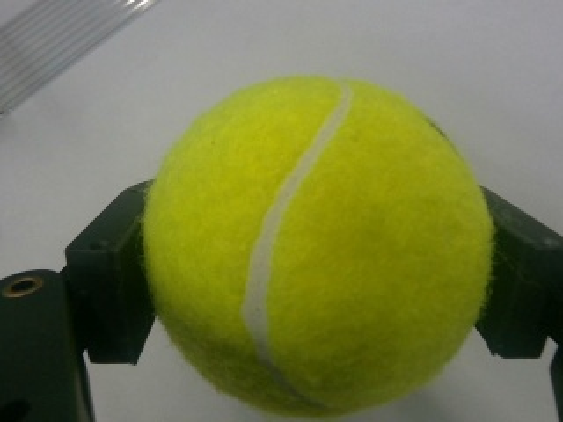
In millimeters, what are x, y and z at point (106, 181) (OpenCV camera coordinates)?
(-101, -17, 217)

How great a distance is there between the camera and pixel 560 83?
186 millimetres

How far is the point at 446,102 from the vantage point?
0.19 metres

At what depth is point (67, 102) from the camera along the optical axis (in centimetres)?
25.4

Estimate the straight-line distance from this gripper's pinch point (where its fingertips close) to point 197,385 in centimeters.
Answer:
9.2

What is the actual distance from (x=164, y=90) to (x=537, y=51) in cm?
20.9

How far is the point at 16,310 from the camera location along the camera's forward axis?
0.206ft

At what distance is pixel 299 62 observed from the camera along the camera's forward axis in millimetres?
226

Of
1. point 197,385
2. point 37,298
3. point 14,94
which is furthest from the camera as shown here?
point 14,94

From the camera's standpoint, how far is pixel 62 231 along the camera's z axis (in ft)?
0.69

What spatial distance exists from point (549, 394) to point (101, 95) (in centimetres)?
28.0

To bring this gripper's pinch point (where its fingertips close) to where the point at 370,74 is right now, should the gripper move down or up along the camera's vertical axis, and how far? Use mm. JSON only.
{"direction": "up", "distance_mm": 82}

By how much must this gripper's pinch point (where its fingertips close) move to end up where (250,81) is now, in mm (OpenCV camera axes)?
(-25, -84, 115)

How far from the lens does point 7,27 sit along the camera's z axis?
30.3cm

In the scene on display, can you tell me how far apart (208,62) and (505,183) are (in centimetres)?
18.2

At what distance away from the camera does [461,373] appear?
14.4 centimetres

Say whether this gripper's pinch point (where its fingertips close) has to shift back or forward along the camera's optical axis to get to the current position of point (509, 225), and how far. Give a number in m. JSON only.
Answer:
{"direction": "back", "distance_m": 0.034}

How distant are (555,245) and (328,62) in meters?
0.18

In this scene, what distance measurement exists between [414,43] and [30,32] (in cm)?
28.5

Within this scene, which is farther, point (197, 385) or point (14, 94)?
point (14, 94)

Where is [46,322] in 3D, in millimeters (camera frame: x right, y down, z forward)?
(-38, 18, 61)

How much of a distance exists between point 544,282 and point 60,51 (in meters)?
0.32

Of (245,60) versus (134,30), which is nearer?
(245,60)

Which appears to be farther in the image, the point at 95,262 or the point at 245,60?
the point at 245,60

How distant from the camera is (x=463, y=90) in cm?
19.6

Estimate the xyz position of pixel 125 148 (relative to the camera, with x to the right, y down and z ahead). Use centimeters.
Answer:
(-9.3, -3.7, 22.5)

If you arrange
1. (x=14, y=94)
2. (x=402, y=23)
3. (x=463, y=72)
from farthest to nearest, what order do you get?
1. (x=14, y=94)
2. (x=402, y=23)
3. (x=463, y=72)
